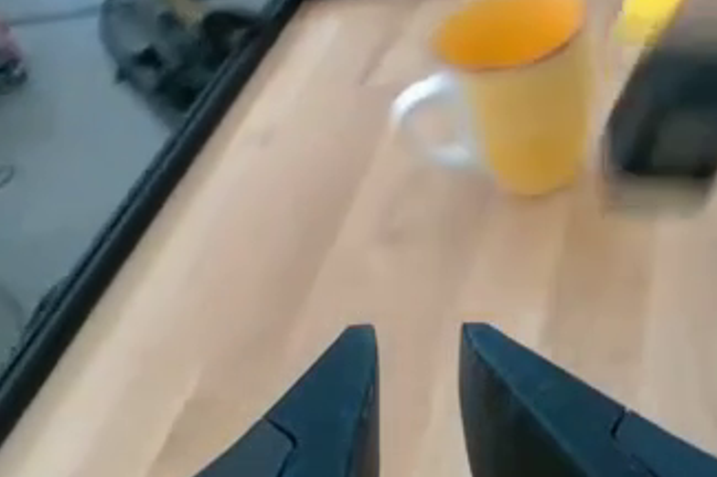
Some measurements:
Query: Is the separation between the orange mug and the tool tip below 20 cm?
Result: no
